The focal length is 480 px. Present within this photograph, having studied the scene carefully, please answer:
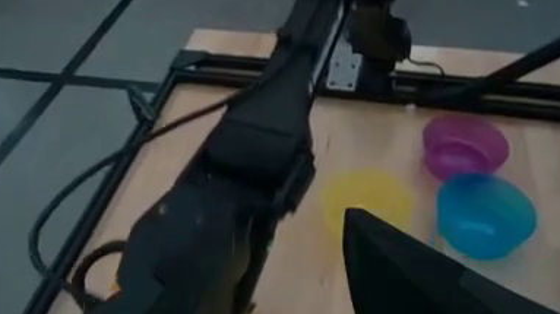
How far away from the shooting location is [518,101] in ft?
2.656

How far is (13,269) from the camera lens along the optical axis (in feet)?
4.817

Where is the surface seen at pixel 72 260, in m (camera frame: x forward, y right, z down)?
(0.629, -0.284, 0.142)

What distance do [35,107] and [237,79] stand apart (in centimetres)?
151.3

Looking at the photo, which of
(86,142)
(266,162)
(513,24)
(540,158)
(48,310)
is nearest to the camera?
(266,162)

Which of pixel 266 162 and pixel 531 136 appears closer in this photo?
pixel 266 162

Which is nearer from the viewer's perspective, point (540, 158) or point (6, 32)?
point (540, 158)

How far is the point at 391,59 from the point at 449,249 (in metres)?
0.303

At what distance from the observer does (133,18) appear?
8.172ft

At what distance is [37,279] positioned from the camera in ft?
4.728

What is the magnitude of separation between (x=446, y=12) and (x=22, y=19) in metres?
2.268

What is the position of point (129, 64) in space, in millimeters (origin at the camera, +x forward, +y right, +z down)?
(2202, -720, -438)

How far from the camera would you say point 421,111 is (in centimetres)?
82.0

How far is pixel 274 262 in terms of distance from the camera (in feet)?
2.058

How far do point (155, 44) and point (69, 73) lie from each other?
43.5 cm

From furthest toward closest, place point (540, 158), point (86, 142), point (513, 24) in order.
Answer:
point (513, 24), point (86, 142), point (540, 158)

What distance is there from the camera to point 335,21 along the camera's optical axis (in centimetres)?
40.1

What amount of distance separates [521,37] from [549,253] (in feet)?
6.279

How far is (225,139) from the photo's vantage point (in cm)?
34.4

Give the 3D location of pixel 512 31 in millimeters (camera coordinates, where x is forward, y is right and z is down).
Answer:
(2285, 1090, -594)

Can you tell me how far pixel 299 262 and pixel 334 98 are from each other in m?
0.335

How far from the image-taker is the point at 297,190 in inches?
13.20

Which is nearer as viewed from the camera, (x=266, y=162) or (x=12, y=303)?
(x=266, y=162)
